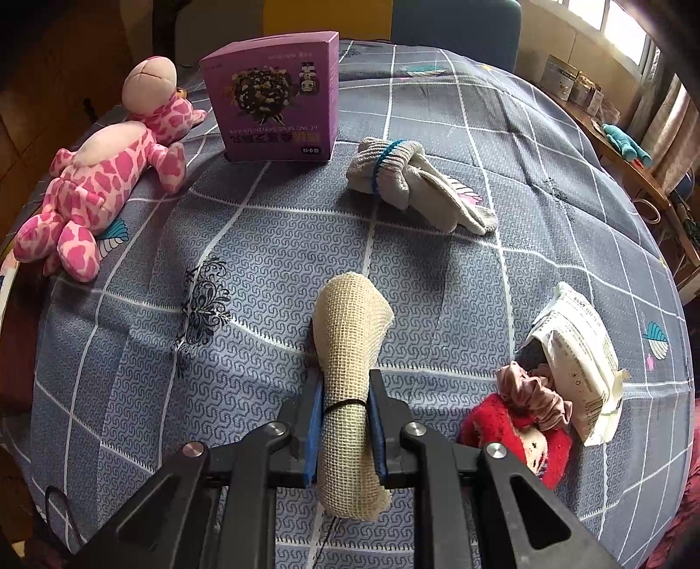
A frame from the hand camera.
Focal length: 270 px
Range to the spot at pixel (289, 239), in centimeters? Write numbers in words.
Eighteen centimetres
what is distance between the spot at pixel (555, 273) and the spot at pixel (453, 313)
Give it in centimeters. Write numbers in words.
Twelve centimetres
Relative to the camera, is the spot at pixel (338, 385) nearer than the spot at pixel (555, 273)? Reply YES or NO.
YES
